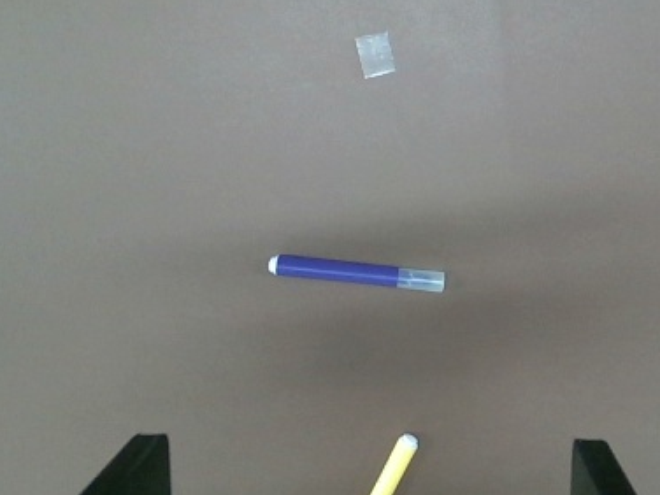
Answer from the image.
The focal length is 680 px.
Q1. How distant is the spot at (327,429) from the spot at (11,483) in cm? A rough figure will do. Write numbers in words.
A1. twenty-six centimetres

Q2. How far away from the viewer does the spot at (464,216) sit in cm? A rough figure will do. Write numbers in words.
A2. fifty centimetres

Q3. depth of the spot at (285,441)
Answer in cm. A rough figure will do. Write numbers in words.
A3. fifty-six centimetres

Q4. Tell me the distance between the camera and the spot at (11,483). Answer in cm. A rough figure will do. Write numbers in words.
A4. fifty-nine centimetres

Q5. Along the viewing direction, how far away is the spot at (327,429) in cm? A rough figure will do. Write numbers in words.
A5. fifty-five centimetres

Q6. Give the depth of the spot at (538,434) relative to the camera. Answer in cm. A rough figure will do. Write numbers in words.
A6. fifty-three centimetres

